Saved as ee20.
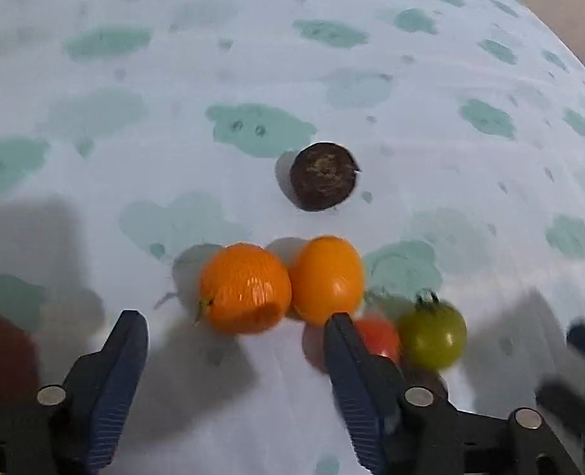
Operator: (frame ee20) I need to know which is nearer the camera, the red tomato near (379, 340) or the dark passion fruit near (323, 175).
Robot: The red tomato
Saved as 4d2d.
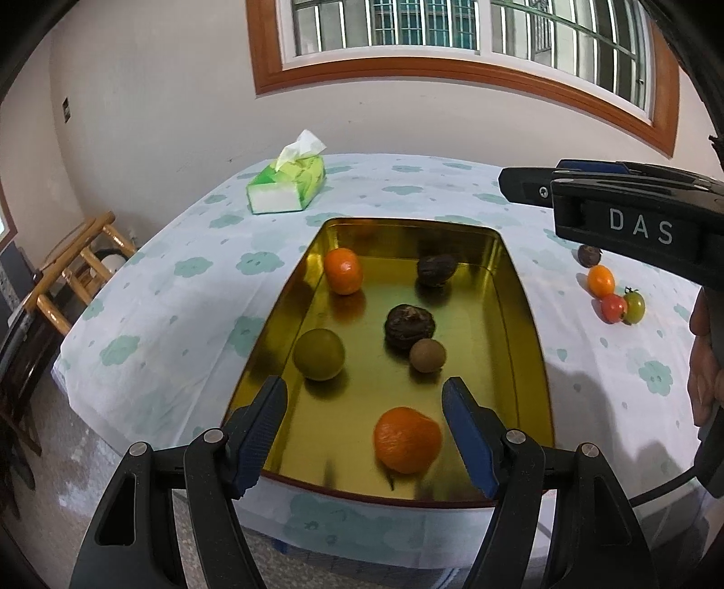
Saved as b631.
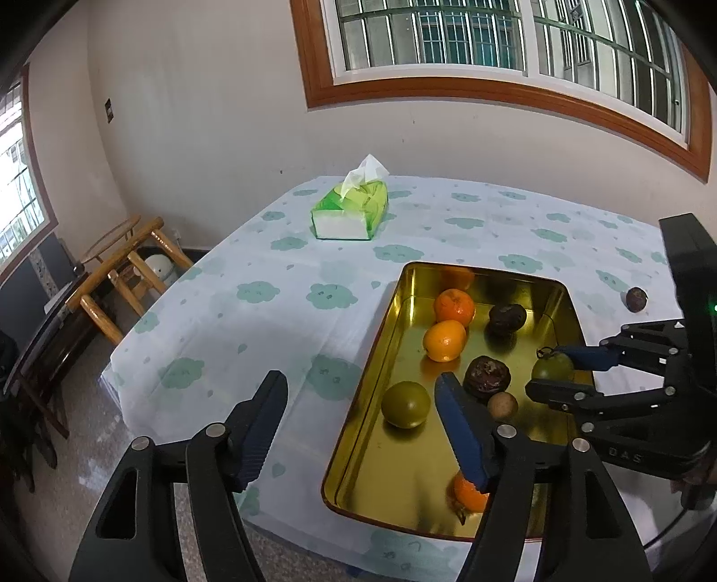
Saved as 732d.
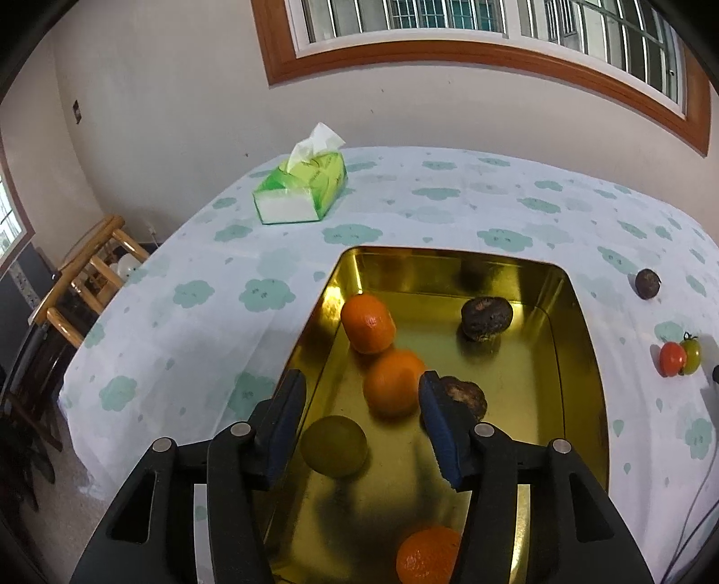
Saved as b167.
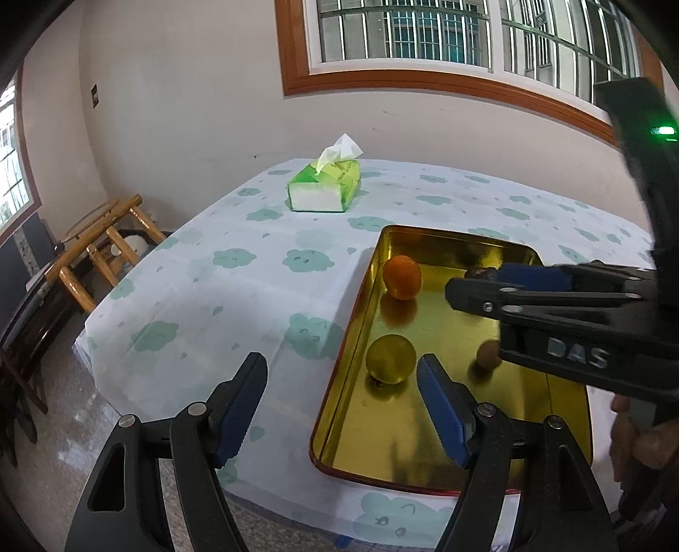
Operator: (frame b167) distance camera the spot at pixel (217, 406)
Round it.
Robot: 7cm
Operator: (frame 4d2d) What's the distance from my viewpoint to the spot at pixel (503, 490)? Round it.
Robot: 5cm
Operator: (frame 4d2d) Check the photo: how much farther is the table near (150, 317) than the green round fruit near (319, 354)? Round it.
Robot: 8cm
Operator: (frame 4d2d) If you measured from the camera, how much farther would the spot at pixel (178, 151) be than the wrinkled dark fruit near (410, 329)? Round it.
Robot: 72cm
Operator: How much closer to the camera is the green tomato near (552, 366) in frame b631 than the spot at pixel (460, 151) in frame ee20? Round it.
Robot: 12cm
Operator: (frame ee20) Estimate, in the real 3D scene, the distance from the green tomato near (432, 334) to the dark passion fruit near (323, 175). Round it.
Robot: 10cm
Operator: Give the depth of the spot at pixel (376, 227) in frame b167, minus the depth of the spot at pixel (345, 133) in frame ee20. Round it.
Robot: 11cm
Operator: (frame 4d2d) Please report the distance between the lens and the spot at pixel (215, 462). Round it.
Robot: 6cm
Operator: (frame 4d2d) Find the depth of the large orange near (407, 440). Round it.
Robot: 13cm
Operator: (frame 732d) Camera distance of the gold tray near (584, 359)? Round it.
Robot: 13cm
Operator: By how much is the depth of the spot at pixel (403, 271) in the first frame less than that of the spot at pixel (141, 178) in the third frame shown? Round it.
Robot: 120cm
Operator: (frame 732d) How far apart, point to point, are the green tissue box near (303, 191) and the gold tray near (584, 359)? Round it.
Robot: 33cm
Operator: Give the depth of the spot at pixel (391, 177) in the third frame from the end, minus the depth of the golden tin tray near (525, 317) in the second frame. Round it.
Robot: 48cm
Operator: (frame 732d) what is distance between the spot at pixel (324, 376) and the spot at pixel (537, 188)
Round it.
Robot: 44cm
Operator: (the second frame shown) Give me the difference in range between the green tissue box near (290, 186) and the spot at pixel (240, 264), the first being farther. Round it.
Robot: 6cm
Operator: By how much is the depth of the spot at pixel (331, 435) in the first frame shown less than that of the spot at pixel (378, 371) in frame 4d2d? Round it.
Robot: 4cm
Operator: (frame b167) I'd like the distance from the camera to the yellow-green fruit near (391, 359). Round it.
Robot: 17cm
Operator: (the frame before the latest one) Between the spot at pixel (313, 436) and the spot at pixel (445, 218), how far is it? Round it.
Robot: 28cm
